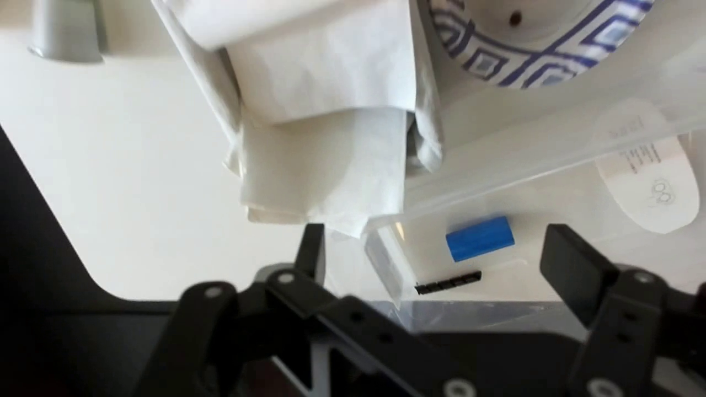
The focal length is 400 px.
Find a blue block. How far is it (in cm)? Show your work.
Position in the image: (481, 239)
Endpoints: (449, 248), (510, 229)
Apparent size = sqrt((510 - 449)**2 + (248 - 229)**2) = 64 px
Actual size ~ 6.3 cm
Distance from the camera = focal length * actual size / apparent size = 400 * 6.3 / 64 = 39.4 cm
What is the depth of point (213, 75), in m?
0.264
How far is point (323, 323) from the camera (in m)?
0.089
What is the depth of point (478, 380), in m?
0.071
